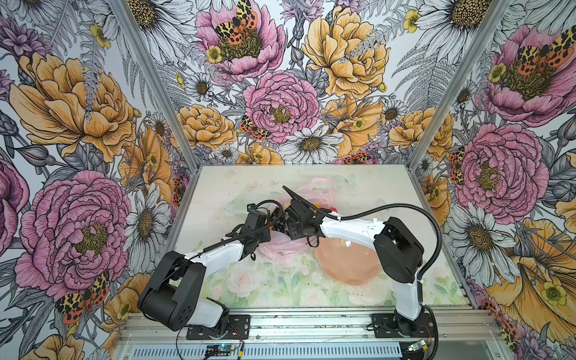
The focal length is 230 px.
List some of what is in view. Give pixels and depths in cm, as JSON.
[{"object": "aluminium front rail frame", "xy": [276, 329], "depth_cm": 76.3}]
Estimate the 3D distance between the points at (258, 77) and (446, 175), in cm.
91.0
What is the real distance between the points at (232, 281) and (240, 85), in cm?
77.5
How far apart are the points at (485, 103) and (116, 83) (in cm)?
124.2
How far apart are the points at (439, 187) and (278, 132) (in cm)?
80.3
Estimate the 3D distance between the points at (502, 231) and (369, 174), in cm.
59.3
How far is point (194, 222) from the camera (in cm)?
102.2
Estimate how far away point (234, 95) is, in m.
0.97
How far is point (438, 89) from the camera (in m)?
0.95
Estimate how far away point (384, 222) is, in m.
0.55
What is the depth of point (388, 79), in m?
0.93
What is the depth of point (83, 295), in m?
0.61
